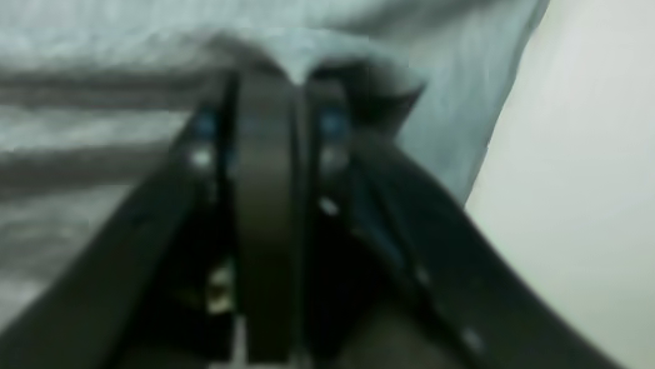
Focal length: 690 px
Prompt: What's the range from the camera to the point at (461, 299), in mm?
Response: Depth: 70 mm.

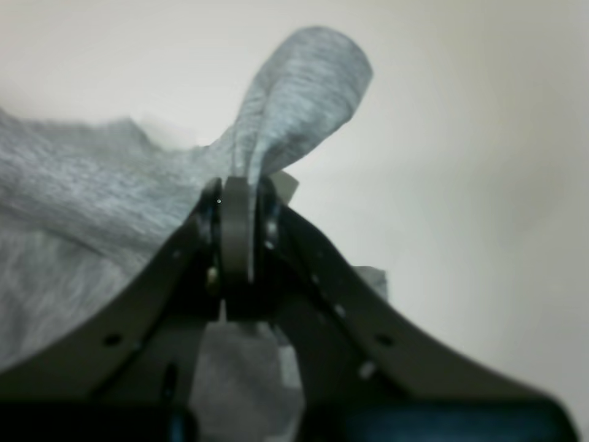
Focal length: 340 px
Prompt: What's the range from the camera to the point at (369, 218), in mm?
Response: Depth: 213 mm.

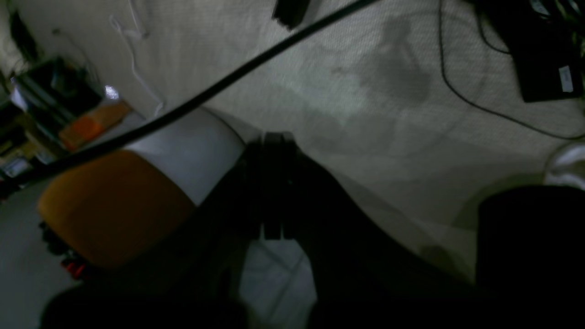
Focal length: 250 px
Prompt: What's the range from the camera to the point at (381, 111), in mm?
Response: Depth: 200 mm.

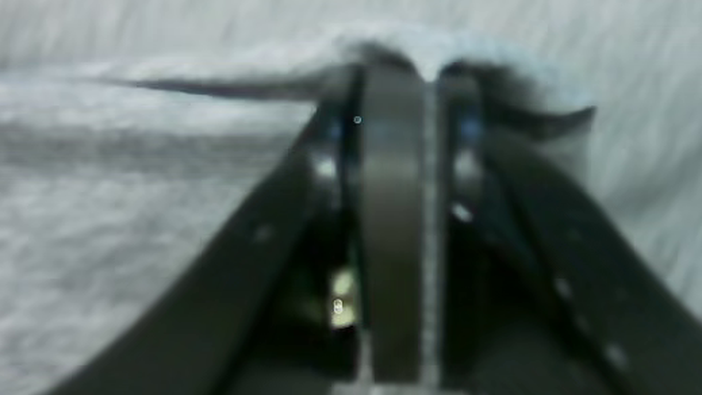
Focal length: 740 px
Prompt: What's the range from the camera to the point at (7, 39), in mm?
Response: Depth: 209 mm.

